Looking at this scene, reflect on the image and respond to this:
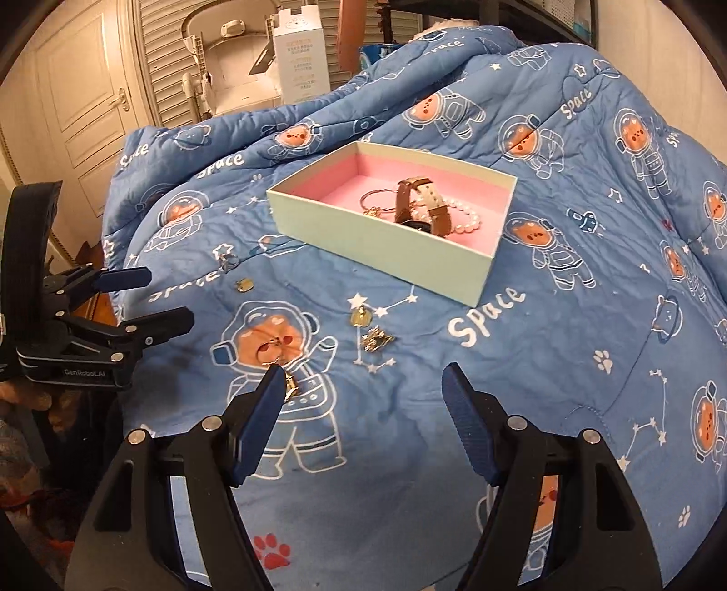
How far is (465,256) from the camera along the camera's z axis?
166 mm

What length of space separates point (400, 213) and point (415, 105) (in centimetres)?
21.7

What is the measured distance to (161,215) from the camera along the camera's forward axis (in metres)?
0.285

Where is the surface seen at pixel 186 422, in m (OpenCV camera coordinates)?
(-0.109, 0.079, 0.133)

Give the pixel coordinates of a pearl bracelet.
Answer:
(463, 218)

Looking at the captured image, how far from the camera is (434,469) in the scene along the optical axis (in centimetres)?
12.2

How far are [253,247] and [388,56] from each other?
45.4cm

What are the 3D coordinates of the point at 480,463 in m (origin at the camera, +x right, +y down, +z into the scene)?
(0.036, 0.051, 0.067)

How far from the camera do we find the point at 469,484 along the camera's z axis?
114 millimetres

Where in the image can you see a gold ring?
(291, 384)

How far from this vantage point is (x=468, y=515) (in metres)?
0.101

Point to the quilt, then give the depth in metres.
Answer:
[567,341], 0.163 metres

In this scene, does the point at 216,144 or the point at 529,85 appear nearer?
the point at 529,85

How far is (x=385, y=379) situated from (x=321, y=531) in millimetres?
96

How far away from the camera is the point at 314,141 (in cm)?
36.4

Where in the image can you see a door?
(82, 91)

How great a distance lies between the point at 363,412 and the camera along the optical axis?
147 millimetres

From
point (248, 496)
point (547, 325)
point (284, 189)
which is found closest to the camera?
point (248, 496)

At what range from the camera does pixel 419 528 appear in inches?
3.88

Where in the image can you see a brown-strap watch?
[420,207]

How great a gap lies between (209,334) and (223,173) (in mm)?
259

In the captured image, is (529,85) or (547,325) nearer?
(547,325)
